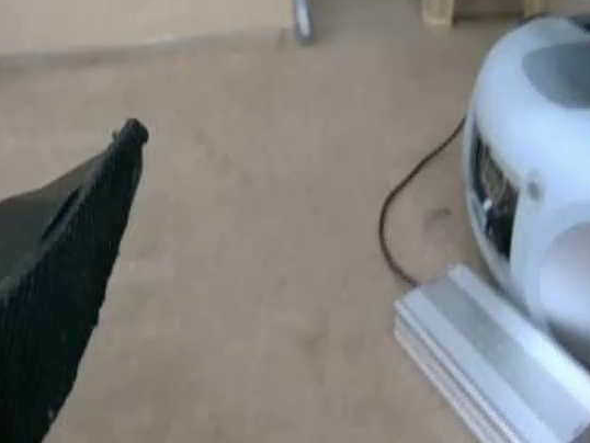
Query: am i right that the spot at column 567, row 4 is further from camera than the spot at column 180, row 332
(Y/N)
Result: Y.
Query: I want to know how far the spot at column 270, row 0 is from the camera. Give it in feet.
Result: ~5.1 ft.
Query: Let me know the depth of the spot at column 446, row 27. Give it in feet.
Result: ~5.0 ft.
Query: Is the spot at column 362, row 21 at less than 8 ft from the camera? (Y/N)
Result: Y.
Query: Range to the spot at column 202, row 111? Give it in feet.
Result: ~4.1 ft.
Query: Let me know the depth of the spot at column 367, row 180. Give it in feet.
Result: ~3.3 ft.
